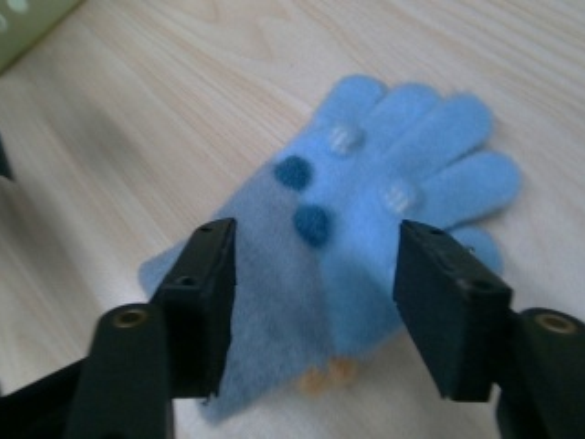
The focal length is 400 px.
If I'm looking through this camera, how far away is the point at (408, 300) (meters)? 0.094 m
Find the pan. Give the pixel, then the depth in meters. not in frame
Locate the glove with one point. (384, 183)
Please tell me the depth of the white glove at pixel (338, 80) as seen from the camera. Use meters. not in the image
